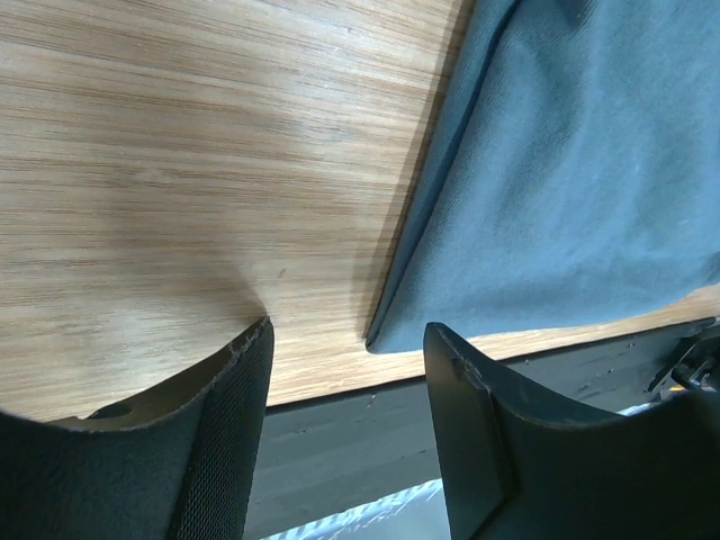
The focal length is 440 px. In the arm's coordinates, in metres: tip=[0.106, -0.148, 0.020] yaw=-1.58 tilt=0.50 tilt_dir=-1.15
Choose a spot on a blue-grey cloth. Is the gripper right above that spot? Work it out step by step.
Blue-grey cloth: at (566, 205)
Where the gripper would land: (335, 303)
Error right in the image ≈ 0.094 m
Error up in the image ≈ 0.022 m
Image right, in the arm's axes = (cos(yaw), sin(yaw)) = (cos(-1.58), sin(-1.58)) = (-0.009, -1.000)
Image up, in the arm's axes = (-sin(yaw), cos(yaw)) = (1.000, -0.009)
Move = error right · image right + error up · image up = 0.094 · (-0.009, -1.000) + 0.022 · (1.000, -0.009) = (0.021, -0.094) m
Target = tip + move = (0.106, -0.148) + (0.021, -0.094) = (0.127, -0.242) m
Length of the move = √(0.021² + (-0.094)²) = 0.096 m
Lined up (within 0.02 m)? 0.096 ≥ 0.02, so no
